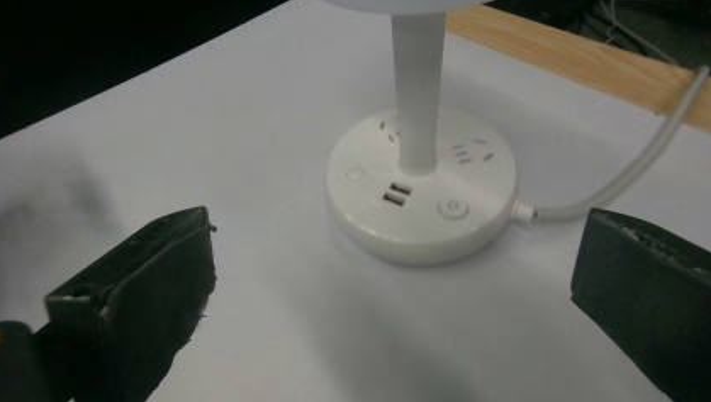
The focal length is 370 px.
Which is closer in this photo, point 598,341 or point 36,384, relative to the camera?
point 36,384

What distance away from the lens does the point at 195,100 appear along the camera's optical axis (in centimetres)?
34.7

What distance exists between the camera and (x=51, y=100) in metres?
0.40

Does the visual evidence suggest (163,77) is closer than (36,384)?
No

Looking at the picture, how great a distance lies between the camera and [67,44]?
39.2 centimetres

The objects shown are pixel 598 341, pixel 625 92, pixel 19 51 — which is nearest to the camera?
pixel 598 341

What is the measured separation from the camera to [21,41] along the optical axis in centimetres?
37.0

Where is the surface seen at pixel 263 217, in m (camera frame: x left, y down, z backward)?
(0.063, 0.012, -0.252)

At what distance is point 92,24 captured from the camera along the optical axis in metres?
0.40

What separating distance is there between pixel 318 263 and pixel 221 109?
7.55 inches

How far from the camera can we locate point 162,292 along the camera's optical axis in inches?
2.65

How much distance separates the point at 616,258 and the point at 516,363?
0.13m

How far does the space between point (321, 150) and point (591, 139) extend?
0.19 m

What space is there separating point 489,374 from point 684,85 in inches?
12.27

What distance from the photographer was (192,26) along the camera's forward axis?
18.39 inches

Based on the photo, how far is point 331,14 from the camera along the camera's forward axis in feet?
1.39

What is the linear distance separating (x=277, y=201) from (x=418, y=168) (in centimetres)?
10.4

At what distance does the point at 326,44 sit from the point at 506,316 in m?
0.31

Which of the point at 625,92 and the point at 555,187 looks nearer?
the point at 555,187

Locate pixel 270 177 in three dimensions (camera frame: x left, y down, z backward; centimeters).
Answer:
(6.3, -1.8, -27.5)

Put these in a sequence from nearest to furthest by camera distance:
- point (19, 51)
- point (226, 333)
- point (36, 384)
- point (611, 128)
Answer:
point (36, 384), point (226, 333), point (611, 128), point (19, 51)

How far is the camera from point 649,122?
262mm

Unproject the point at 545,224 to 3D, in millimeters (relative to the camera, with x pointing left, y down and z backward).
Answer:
(-115, 14, -222)
